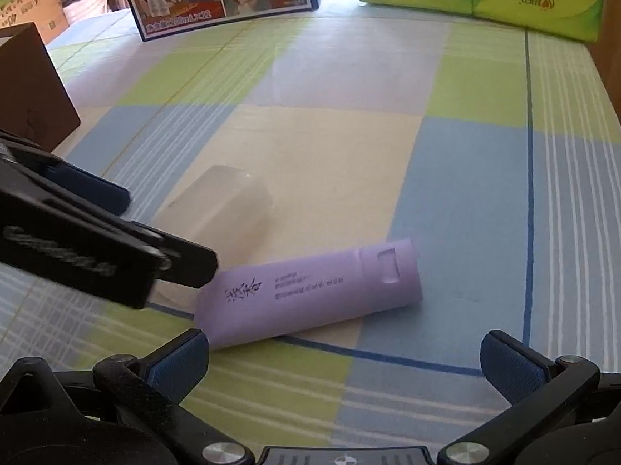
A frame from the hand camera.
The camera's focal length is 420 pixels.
> Which way should the cup slide to reach the farther side edge of the photo, left or right?
right
> Sweeping your eyes right to left across the picture, which one do you see second, the cup or the tube?
the cup
